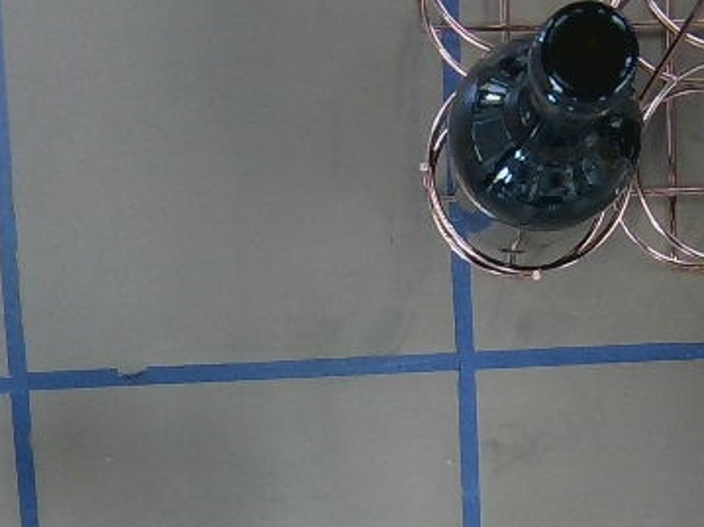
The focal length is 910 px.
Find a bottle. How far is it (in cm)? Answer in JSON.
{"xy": [557, 89], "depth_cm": 23.4}
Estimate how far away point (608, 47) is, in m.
0.233
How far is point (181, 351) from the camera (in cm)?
49.4
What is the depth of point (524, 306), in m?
0.494
